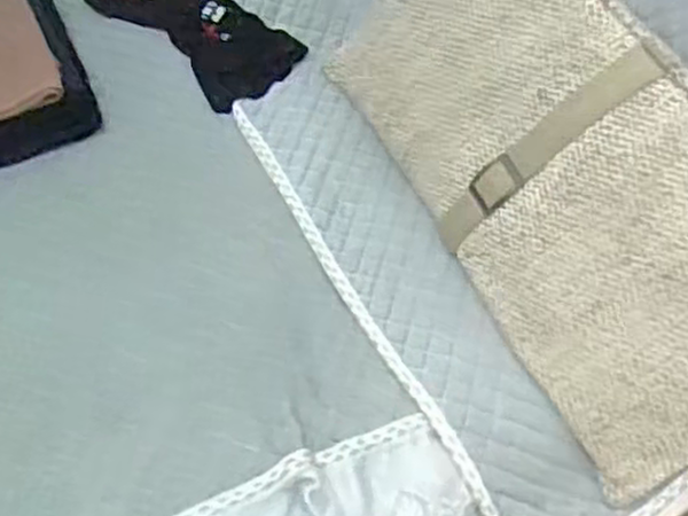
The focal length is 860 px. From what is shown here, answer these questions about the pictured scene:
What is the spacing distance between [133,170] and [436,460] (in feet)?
1.514

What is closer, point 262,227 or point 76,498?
point 76,498

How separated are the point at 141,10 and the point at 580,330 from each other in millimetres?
682

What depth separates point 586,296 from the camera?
760mm

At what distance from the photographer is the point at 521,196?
0.801 m

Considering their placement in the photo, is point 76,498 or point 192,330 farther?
point 192,330

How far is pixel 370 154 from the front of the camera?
38.55 inches

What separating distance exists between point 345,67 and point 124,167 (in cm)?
29.1

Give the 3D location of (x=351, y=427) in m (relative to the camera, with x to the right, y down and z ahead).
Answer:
(0.007, 0.151, 0.772)

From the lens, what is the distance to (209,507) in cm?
70.1

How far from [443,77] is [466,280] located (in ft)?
0.697

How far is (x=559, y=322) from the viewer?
0.776 m

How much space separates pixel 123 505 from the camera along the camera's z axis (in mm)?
736

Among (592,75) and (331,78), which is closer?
(592,75)

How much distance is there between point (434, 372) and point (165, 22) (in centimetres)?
57.9

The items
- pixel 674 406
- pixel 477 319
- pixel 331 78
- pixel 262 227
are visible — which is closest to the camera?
pixel 674 406

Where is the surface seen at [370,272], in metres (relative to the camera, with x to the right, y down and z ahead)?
(0.027, 0.014, 0.871)

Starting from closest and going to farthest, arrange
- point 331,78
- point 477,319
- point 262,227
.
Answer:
point 477,319
point 262,227
point 331,78

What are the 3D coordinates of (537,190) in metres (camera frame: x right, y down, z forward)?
(0.178, -0.062, 0.789)

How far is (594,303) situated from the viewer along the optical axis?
2.474 feet

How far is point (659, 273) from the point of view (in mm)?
718

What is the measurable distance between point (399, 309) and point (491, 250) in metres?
0.105

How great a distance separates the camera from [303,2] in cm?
110.0
